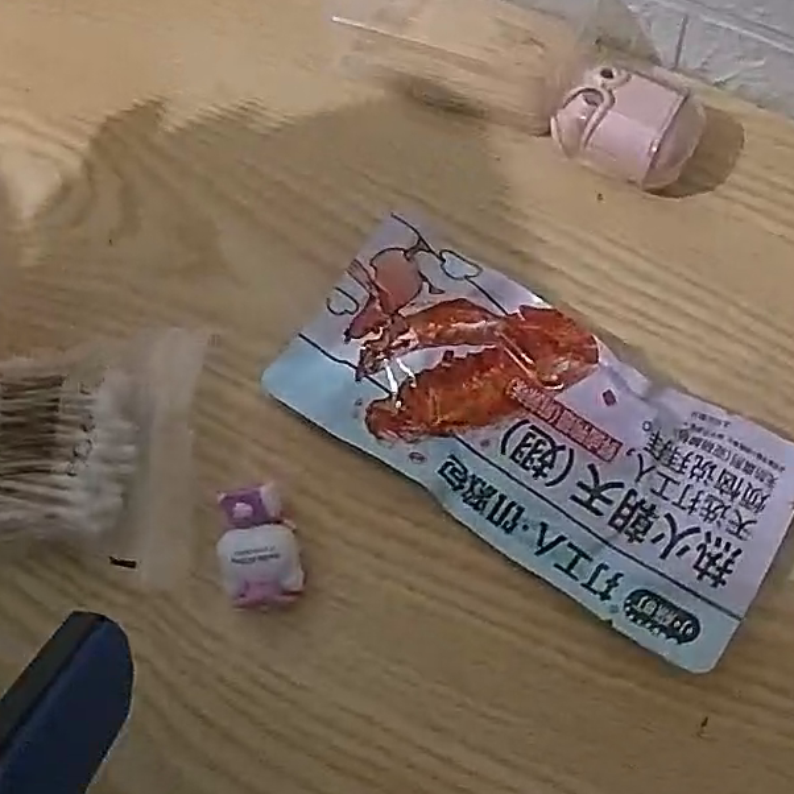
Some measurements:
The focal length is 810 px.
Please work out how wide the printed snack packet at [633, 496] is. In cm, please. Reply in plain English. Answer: In reality, the printed snack packet at [633, 496] is 6.3 centimetres wide.
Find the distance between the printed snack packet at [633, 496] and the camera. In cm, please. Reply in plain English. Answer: The distance between the lens and the printed snack packet at [633, 496] is 20.8 centimetres.
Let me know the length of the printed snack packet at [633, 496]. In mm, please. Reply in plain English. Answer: The span of the printed snack packet at [633, 496] along its longest direction is 143 millimetres.
